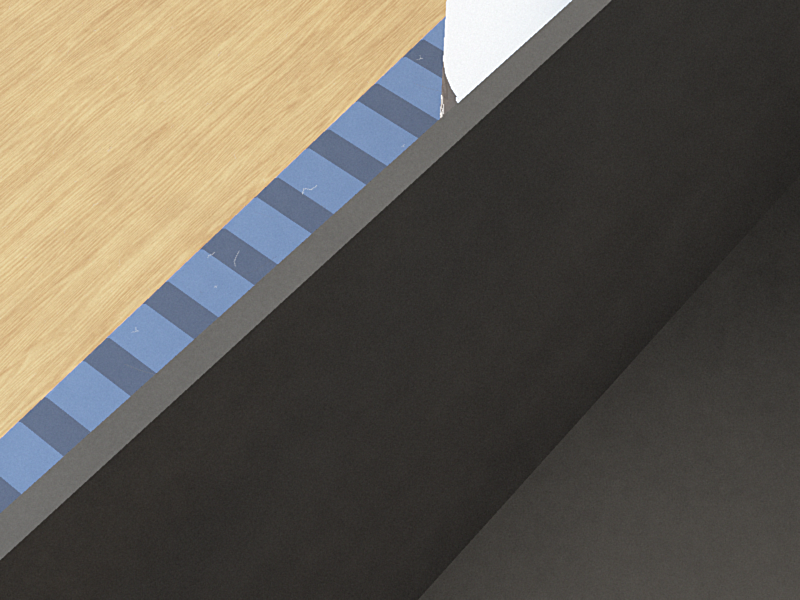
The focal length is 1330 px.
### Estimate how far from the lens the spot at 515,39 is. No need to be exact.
0.33 m.

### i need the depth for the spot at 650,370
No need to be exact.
0.44 m.

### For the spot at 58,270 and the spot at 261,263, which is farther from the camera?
The spot at 58,270.

